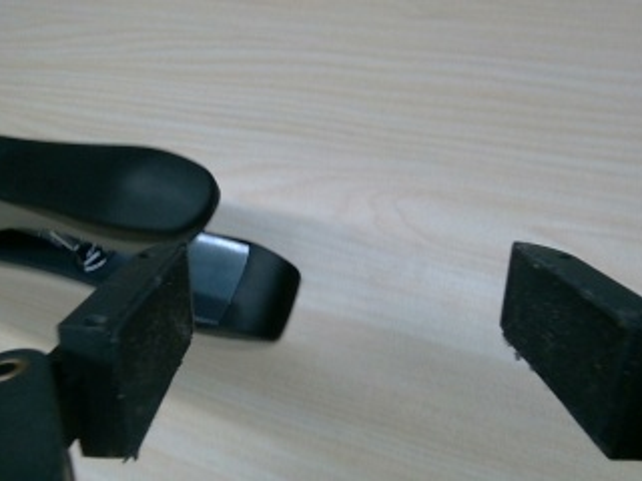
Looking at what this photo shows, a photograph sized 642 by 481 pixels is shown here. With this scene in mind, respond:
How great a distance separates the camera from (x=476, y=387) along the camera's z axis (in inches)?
7.38

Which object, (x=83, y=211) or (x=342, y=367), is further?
(x=342, y=367)

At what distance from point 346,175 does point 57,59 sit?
0.261 meters

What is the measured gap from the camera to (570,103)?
0.253 m

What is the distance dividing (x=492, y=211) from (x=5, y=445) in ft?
0.720

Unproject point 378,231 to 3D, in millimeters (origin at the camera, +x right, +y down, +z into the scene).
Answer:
(30, -5, 229)

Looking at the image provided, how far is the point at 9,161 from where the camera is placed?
0.518 ft

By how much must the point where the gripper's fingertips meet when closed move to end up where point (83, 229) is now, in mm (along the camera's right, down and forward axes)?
(-86, -10, 31)

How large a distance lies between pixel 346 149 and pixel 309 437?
157 mm

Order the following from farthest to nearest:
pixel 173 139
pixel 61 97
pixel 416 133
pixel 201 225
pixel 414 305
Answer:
pixel 61 97
pixel 173 139
pixel 416 133
pixel 414 305
pixel 201 225

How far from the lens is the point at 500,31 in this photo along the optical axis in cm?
28.8

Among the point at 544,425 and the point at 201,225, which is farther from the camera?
the point at 544,425

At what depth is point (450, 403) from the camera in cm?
18.6

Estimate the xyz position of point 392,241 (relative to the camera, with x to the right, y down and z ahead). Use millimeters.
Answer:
(36, 1, 225)

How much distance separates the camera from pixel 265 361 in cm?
20.4

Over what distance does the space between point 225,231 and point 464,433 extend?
0.501 ft

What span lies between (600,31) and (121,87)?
322 mm

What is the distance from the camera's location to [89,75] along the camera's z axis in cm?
32.1

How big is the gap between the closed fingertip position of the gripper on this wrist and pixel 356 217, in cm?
12.4

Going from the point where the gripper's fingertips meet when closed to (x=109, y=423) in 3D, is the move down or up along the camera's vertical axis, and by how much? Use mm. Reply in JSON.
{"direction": "down", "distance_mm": 23}

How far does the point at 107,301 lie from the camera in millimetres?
72

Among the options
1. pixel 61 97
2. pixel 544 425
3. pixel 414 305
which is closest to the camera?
pixel 544 425

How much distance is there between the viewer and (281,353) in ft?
0.670

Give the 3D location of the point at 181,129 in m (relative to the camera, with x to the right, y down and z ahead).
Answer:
(-0.091, -0.073, 0.282)

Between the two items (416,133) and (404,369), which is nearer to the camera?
(404,369)

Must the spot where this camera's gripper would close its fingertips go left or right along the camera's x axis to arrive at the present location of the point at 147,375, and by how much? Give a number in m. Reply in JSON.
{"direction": "left", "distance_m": 0.037}

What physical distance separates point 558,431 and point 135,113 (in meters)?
0.301
